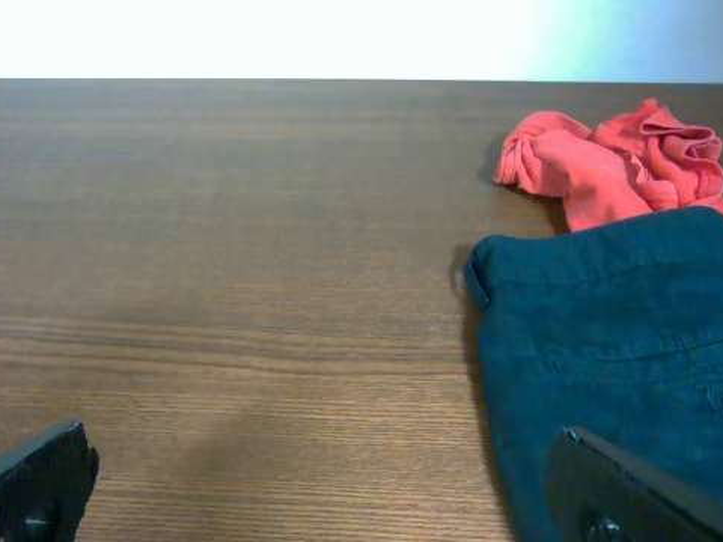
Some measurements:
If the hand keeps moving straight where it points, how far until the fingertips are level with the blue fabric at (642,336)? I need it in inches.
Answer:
6.6
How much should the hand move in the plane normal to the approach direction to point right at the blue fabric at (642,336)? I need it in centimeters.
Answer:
right: 18.6, down: 8.0
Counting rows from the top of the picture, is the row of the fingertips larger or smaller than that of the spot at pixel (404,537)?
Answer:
smaller
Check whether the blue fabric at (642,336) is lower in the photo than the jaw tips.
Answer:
no
